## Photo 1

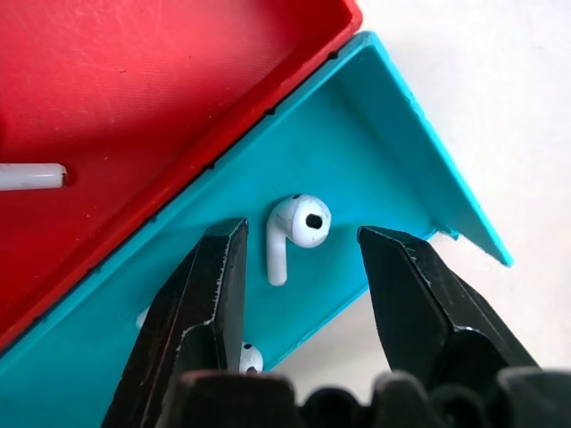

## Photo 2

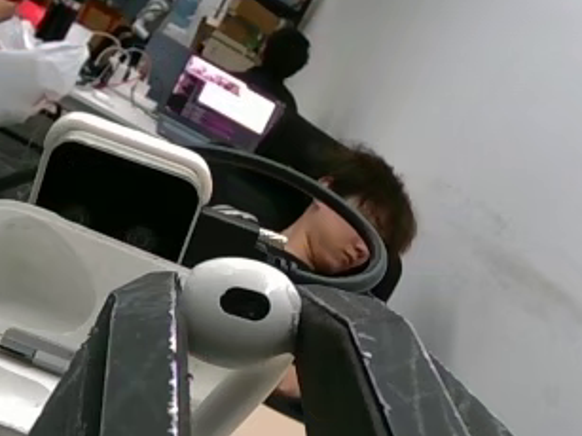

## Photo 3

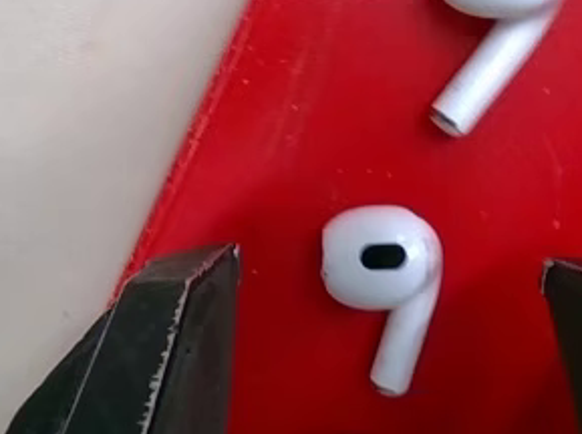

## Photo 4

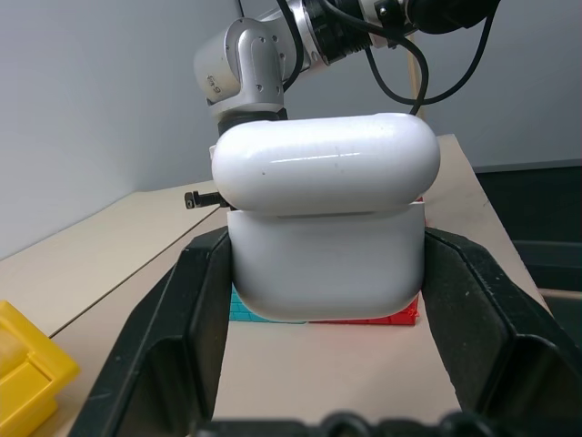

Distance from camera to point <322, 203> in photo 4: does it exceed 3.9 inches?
no

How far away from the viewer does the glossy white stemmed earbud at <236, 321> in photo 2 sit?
About 4 inches.

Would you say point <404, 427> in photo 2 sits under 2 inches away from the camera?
no

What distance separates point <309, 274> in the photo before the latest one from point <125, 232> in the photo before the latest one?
They're about 1 inch apart.

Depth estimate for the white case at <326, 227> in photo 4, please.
Close to 3 inches.

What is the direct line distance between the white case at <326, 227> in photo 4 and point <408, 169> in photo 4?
Best guess: 1 inch.

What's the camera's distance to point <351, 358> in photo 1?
About 5 inches from the camera.

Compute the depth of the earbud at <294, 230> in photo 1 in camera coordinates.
Around 4 inches.

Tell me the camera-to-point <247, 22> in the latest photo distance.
Roughly 11 inches from the viewpoint.

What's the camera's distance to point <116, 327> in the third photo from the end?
Looks like 3 inches.

